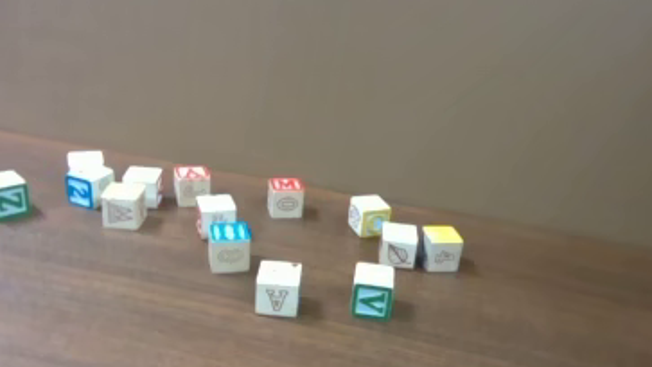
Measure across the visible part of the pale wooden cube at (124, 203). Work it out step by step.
True size ≈ 4.0 cm
Opposite edges: (124, 184), (124, 229)
Apparent size = 229 - 184 = 45 px
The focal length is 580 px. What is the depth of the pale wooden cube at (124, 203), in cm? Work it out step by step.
Depth = focal length · true size / apparent size = 580 · 4.0 / 45 = 51.6 cm
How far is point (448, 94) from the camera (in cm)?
59.4
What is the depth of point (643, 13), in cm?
53.8
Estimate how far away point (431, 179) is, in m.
0.64
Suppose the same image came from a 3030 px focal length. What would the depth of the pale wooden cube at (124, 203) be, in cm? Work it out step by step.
Depth = focal length · true size / apparent size = 3030 · 4.0 / 45 = 269.3 cm
